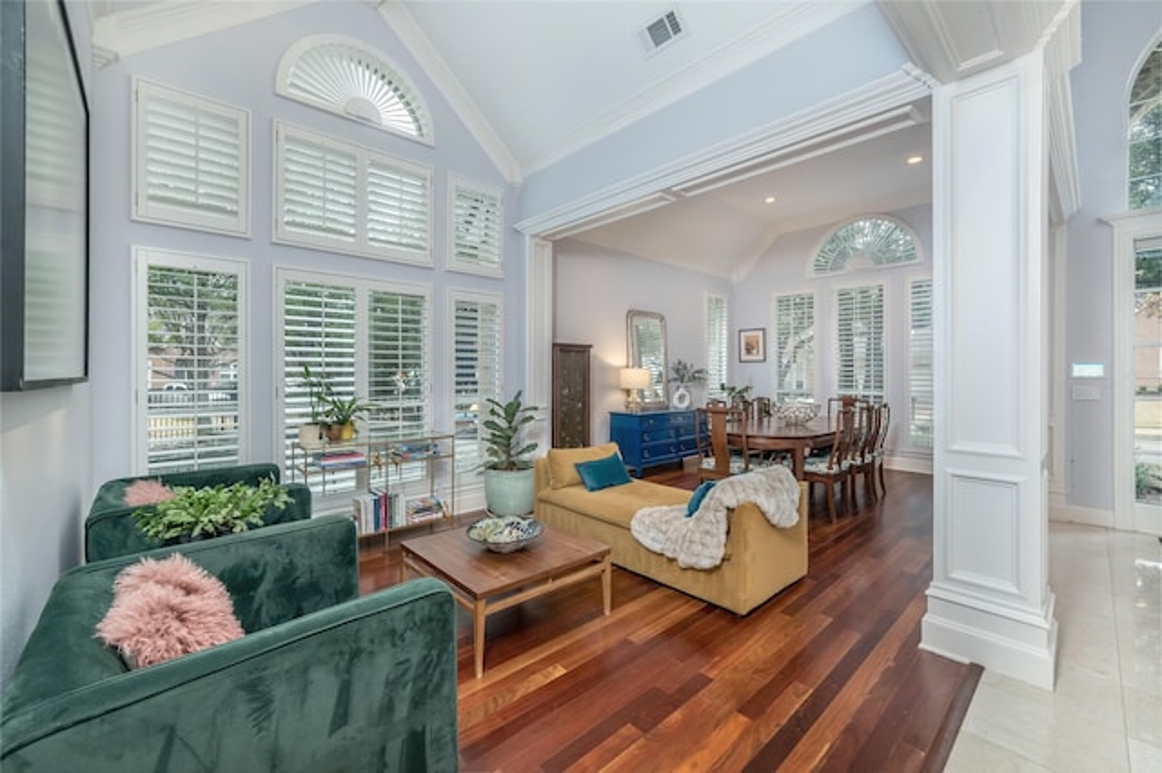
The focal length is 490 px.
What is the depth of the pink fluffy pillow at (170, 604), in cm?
114.0
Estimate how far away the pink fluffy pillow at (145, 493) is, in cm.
216.2
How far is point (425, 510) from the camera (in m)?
4.217
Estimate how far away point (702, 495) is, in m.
2.898
